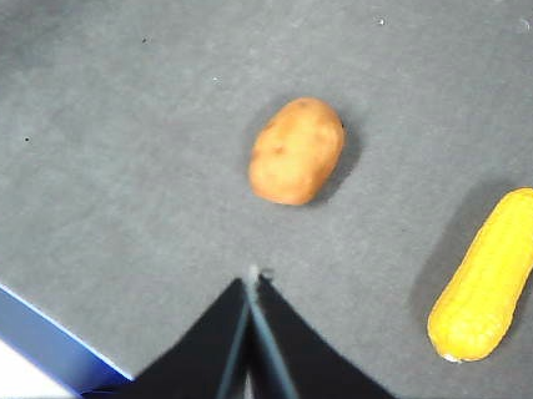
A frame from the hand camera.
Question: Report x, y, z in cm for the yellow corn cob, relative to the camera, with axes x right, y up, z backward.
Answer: 13.7, -8.4, -35.2

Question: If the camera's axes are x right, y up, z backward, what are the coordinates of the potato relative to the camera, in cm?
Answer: 3.2, 2.2, -40.9

